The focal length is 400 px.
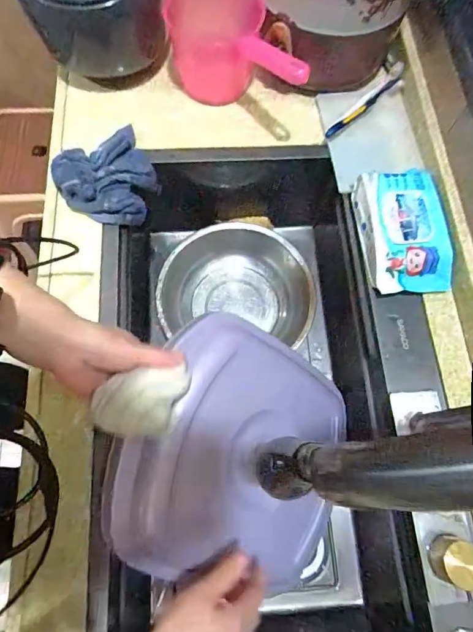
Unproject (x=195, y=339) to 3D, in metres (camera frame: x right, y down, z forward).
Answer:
(-0.054, 0.031, 0.514)

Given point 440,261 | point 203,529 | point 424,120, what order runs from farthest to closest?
point 424,120
point 440,261
point 203,529

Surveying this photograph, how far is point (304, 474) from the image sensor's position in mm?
260

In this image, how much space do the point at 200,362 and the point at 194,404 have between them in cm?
5.2

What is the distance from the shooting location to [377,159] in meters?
0.63

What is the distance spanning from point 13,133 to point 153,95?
21.61 inches

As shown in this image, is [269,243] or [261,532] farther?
[269,243]

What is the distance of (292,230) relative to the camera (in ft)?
2.75

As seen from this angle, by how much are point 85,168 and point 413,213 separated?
0.48m

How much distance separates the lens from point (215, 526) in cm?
50.8

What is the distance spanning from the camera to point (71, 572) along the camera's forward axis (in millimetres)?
457

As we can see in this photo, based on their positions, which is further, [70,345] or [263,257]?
[263,257]

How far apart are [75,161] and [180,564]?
0.56 metres

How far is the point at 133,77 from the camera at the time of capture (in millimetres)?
657

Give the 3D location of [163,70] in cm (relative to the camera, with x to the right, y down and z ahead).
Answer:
(-12.3, -41.4, 67.2)

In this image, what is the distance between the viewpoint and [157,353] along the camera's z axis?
0.43 metres

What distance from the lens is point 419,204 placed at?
564 millimetres

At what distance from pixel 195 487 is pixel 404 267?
407mm

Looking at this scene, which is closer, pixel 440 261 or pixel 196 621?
pixel 196 621

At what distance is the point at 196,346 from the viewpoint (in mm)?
514

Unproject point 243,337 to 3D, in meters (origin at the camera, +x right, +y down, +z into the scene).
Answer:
(0.010, 0.030, 0.547)

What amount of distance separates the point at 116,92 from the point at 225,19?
21.8 cm

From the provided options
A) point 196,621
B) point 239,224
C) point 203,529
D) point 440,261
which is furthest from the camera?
point 239,224
